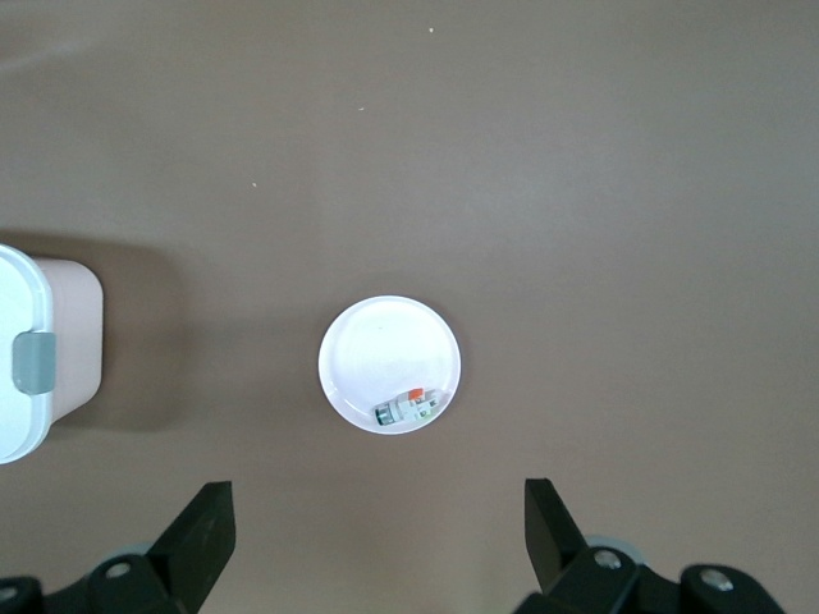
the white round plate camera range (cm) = 65.7
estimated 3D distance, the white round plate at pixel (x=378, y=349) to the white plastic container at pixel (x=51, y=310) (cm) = 36.7
